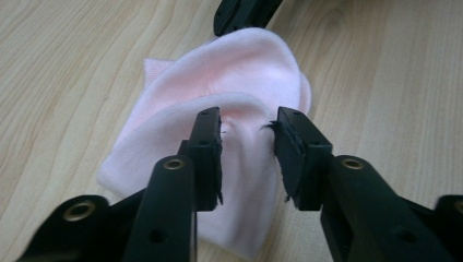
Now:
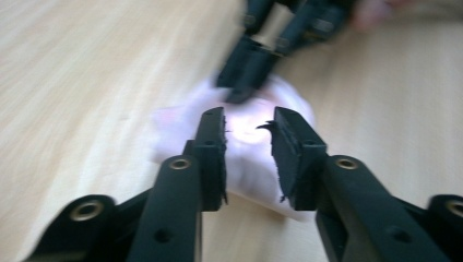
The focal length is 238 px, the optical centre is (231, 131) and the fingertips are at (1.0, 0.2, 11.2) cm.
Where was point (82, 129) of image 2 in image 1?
[59, 110]
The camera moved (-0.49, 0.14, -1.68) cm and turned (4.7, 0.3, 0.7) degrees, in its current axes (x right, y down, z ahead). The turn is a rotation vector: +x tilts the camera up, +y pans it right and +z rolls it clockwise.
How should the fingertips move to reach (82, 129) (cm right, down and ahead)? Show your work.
Same point in image 1: (59, 110)
Lens distortion: small
Corrected for the turn = (59, 110) rotated by (-4.7, -0.3, -0.7) degrees = (58, 132)
Shift in x = 58 - 82 = -24 px
Pixels from centre = 58 - 231 = -173 px
Depth = (focal length * move right - pixels from centre * move ahead) / shift = (238 * (-0.49) - (-173) * (-1.68)) / (-24) = (-116.62 - 290.64) / (-24) = -407.26 / (-24) = 17.0 cm
Right of the camera: about -10.8 cm
Down from the camera: about -0.1 cm
Offset = (right, down, depth) - fingertips = (-10.8, -0.1, 17.0) - (1.0, 0.2, 11.2) = (-11.8, -0.3, 5.8) cm
Would the fingertips close on that exact spot? no
